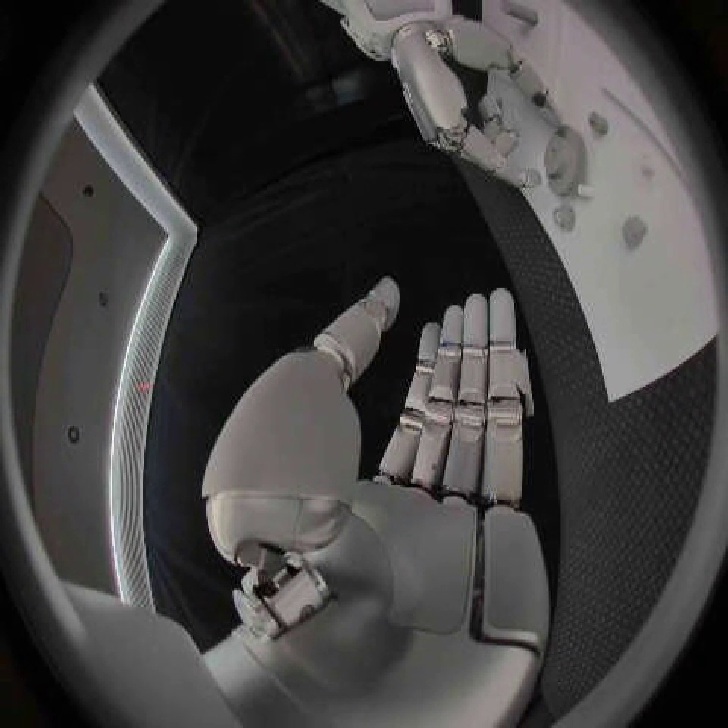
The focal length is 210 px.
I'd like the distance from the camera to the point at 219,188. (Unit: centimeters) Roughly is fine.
121

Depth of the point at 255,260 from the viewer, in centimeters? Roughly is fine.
100

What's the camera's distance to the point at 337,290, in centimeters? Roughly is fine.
79

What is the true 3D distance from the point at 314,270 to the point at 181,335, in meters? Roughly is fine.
1.03

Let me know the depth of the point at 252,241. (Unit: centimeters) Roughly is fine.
108

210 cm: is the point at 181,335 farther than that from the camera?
No.

